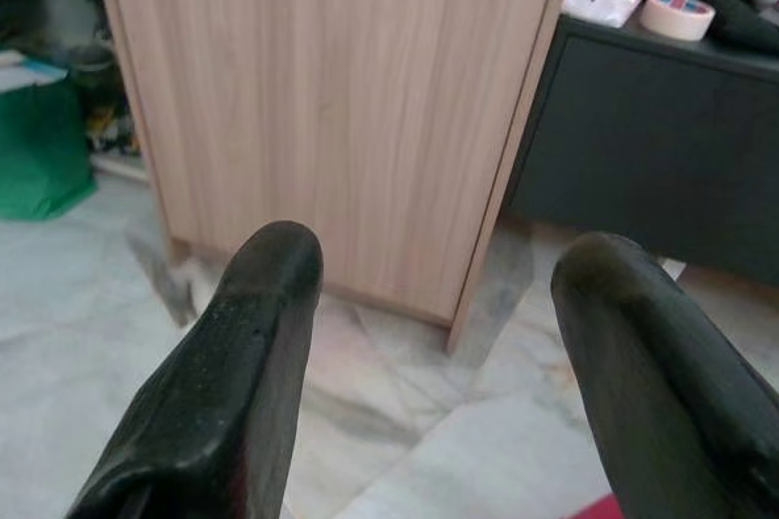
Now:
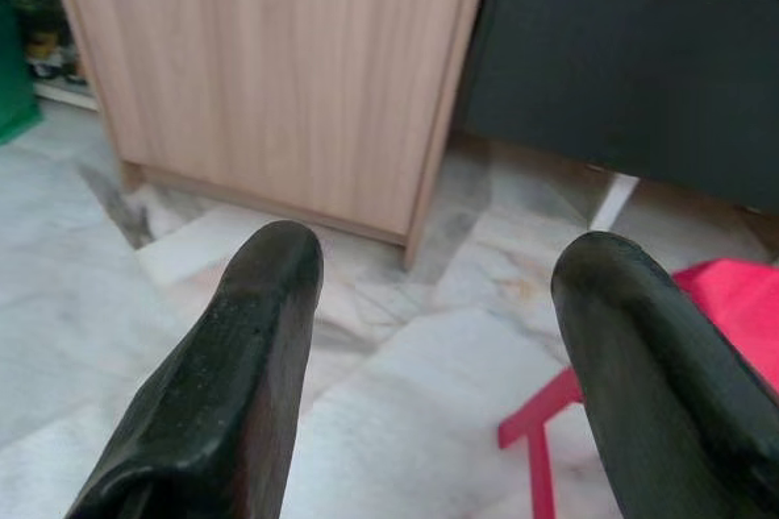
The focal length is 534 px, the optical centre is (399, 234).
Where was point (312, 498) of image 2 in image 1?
out of view
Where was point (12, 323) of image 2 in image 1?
[59, 404]
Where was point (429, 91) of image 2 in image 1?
[480, 186]
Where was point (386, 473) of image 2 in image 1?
out of view
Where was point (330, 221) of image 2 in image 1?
[374, 302]
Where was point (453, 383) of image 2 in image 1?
[499, 480]
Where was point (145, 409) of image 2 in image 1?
on the gripper
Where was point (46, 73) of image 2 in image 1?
[102, 145]
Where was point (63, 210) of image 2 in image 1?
[112, 284]
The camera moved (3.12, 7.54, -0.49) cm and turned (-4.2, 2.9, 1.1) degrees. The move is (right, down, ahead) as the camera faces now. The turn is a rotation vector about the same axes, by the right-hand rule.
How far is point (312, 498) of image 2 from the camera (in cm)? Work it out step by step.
Same point in image 1: out of view, so can't triangulate
Depth by eye ≈ 68.4 cm
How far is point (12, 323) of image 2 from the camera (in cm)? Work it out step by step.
Same point in image 1: (59, 404)
Lens distortion: small
Without the rotation = (59, 404) rotated by (4.2, -2.9, -1.1) degrees = (31, 374)
Parallax in y = 374 - 323 = 51 px
Pixels from centre = 374 - 234 = 140 px
Depth = (focal length · move down - pixels from centre · move ahead) / parallax = (534 · 7.54 - 140 · (-0.49)) / 51 = (4026.36 - (-68.6)) / 51 = 4094.96 / 51 = 80.3 cm
